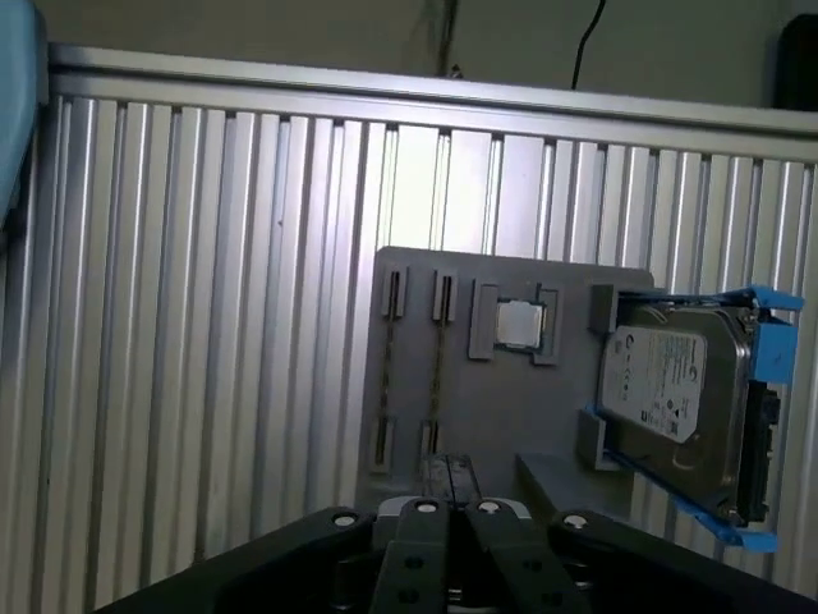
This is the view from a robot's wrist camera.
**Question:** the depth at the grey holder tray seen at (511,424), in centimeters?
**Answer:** 37.2 centimeters.

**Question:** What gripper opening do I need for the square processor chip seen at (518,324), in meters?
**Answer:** 0.031 meters.

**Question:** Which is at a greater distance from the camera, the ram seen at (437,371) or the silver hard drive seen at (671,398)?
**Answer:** The ram.

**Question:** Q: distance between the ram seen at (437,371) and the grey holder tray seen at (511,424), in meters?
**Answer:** 0.068 meters.

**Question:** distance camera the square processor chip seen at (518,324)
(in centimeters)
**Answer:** 36.1 centimeters.

